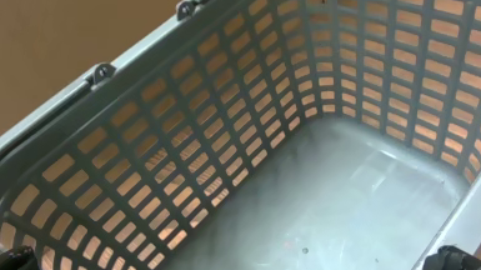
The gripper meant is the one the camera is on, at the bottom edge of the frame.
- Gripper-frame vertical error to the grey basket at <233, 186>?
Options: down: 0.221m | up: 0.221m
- down: 0.221m
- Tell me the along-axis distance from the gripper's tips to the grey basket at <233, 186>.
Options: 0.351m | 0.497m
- 0.351m
